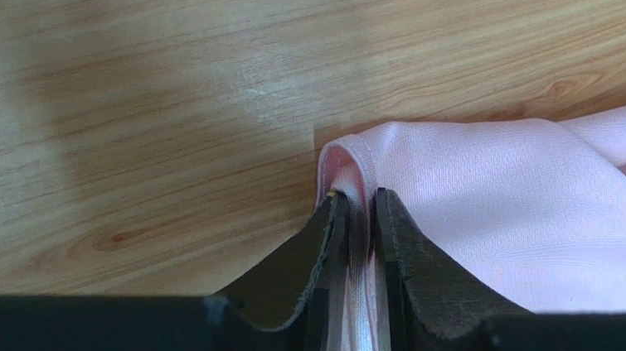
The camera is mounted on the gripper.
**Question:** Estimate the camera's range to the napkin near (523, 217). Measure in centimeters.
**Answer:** 16.1 centimeters

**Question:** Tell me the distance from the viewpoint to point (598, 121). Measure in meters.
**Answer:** 0.177 meters

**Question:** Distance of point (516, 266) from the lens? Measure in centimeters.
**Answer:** 16.5 centimeters

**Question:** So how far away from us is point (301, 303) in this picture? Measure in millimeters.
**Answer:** 76 millimeters

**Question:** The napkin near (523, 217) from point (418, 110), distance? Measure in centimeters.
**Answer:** 4.6 centimeters

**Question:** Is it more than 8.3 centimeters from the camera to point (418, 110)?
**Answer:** yes

